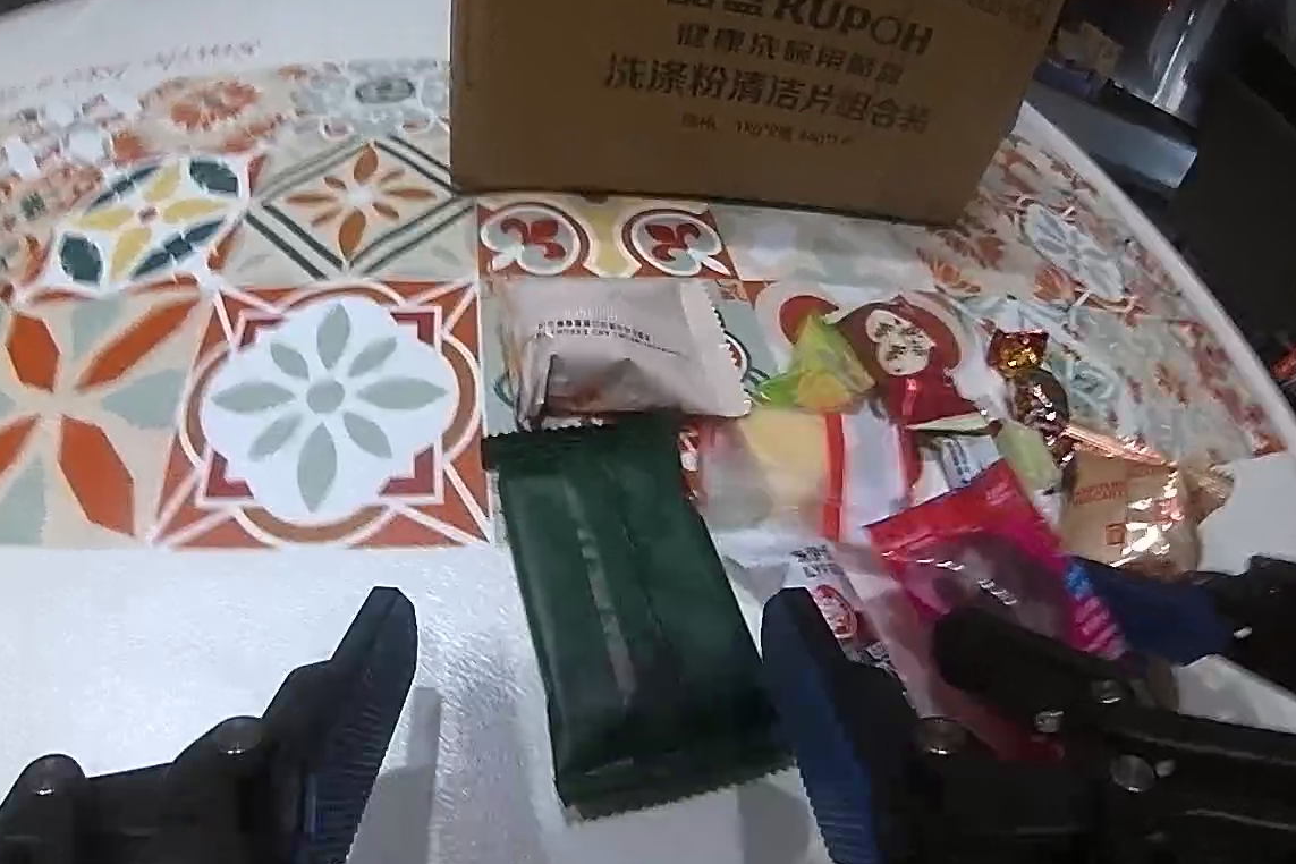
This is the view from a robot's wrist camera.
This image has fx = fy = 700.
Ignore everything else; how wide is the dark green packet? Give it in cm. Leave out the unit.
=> 4.5
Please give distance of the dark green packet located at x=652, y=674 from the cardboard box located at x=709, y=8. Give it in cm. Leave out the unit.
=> 19.8
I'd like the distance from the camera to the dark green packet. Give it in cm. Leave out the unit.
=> 13.6
